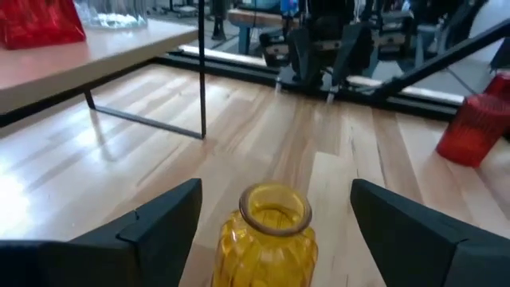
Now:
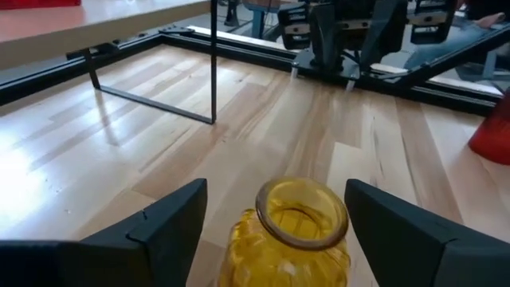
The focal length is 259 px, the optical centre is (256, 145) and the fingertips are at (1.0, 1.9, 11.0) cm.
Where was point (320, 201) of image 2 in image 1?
[291, 201]
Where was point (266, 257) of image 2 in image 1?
[249, 245]
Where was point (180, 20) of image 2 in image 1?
[173, 47]
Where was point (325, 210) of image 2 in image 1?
[294, 208]
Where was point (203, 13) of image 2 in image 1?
[192, 40]
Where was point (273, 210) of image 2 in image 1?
[254, 209]
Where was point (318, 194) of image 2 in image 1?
[289, 195]
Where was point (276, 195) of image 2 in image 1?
[256, 197]
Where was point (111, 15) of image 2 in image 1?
[114, 50]
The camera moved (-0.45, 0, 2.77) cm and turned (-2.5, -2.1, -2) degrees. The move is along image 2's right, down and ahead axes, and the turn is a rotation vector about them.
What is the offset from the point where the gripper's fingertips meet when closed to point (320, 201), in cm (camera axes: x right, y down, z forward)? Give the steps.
Match in image 1: (291, 201)
Lens distortion: small
With the camera's turn undone = (291, 201) rotated by (2.5, 2.1, 2) degrees = (299, 191)
Parallax in x = 299 - 320 = -21 px
Pixels from centre = 299 - 256 = 43 px
Depth = (focal length * move right - pixels from centre * move ahead) / parallax = (259 * (-0.45) - 43 * 2.77) / (-21) = (-116.55 - 119.11) / (-21) = -235.66 / (-21) = 11.2 cm
Right of the camera = (x - centre x) * depth / focal length = (320 - 256) * 11.2 / 259 = 2.8 cm
Down from the camera = (y - centre y) * depth / focal length = (201 - 145) * 11.2 / 259 = 2.4 cm
Offset = (right, down, depth) - fingertips = (2.8, 2.4, 11.2) - (1.0, 1.9, 11.0) = (1.8, 0.5, 0.2) cm
Between the fingers? yes
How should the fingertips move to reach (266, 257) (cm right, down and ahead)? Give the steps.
Match in image 1: (249, 245)
Lens distortion: small
With the camera's turn undone = (249, 245) rotated by (2.5, 2.1, 2) degrees = (255, 232)
Parallax in y = 232 - 257 = -25 px
Pixels from centre = 232 - 145 = 87 px
Depth = (focal length * move down - pixels from centre * move ahead) / parallax = (259 * 0 - 87 * 2.77) / (-25) = (0 - 240.99) / (-25) = -240.99 / (-25) = 9.6 cm
Right of the camera = (x - centre x) * depth / focal length = (266 - 256) * 9.6 / 259 = 0.4 cm
Down from the camera = (y - centre y) * depth / focal length = (257 - 145) * 9.6 / 259 = 4.2 cm
Offset = (right, down, depth) - fingertips = (0.4, 4.2, 9.6) - (1.0, 1.9, 11.0) = (-0.6, 2.3, -1.4) cm
Between the fingers? maybe
